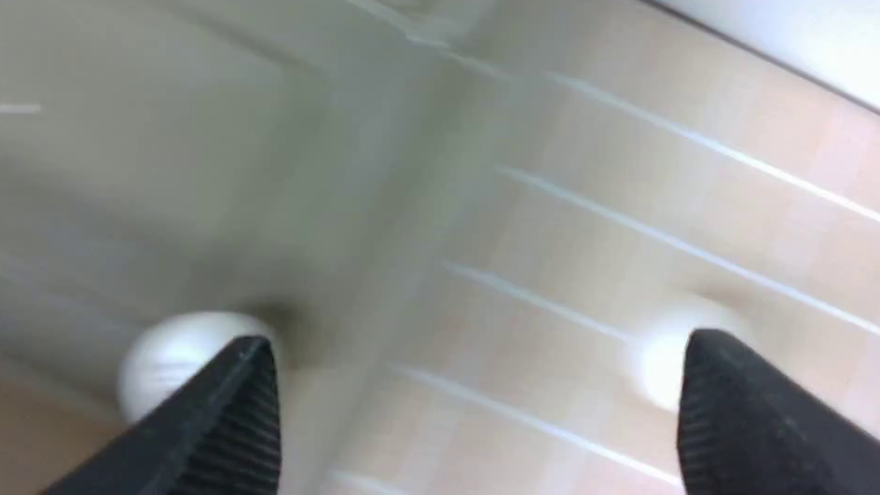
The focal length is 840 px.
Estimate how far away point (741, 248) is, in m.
0.31
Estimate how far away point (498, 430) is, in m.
0.29
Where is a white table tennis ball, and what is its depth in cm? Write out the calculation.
Pixel: (655, 347)
Opposite edges: (635, 389), (724, 306)
Size in the image = sqrt((724 - 635)**2 + (389 - 306)**2) = 122 px
Actual size ~ 4.4 cm
Depth = focal length * actual size / size in the image = 840 * 4.4 / 122 = 30.3 cm
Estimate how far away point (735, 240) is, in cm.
31.1
